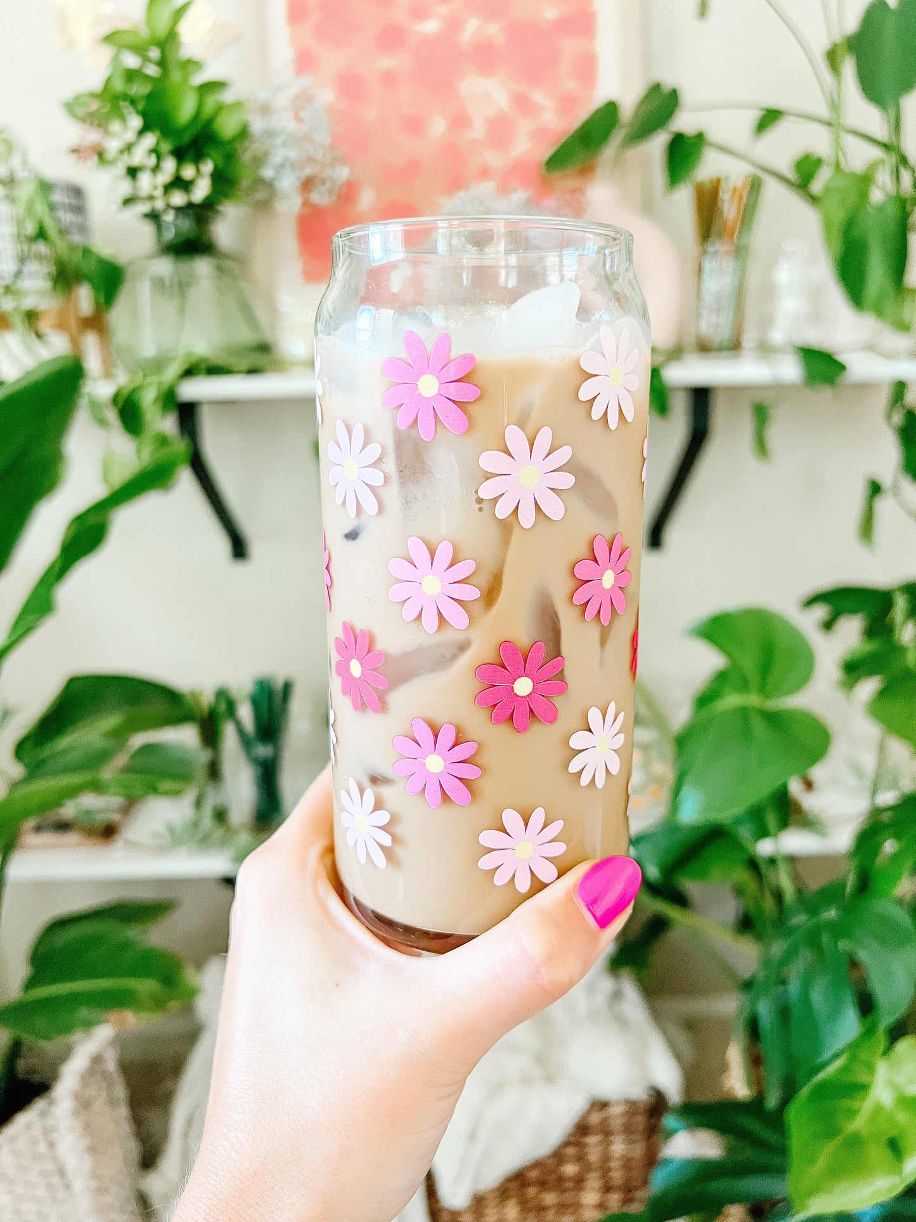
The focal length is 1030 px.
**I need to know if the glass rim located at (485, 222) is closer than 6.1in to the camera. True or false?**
False.

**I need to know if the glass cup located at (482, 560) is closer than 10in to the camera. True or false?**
True.

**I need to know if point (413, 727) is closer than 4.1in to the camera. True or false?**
False.

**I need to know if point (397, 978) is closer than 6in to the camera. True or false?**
False.

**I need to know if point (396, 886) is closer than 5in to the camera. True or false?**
False.

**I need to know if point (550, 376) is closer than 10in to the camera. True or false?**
True.

